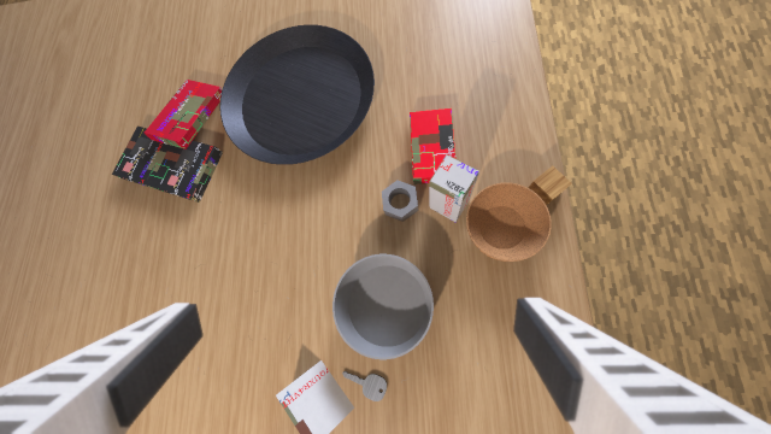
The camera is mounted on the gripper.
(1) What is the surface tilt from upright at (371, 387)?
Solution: 90 deg.
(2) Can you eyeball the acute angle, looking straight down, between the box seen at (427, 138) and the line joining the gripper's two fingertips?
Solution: 89 deg.
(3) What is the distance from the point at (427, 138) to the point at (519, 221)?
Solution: 5.5 inches.
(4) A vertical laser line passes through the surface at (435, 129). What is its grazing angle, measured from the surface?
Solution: 90 deg.
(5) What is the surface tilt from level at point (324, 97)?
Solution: 0 deg.
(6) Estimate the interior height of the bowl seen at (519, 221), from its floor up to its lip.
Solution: 1.1 inches.
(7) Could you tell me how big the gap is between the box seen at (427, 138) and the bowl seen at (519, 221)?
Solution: 1.3 inches.
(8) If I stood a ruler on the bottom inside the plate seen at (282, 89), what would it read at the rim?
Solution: 0.7 inches.
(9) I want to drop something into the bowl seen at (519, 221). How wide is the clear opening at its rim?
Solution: 3.1 inches.
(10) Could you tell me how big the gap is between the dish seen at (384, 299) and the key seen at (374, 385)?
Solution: 1.0 inches.
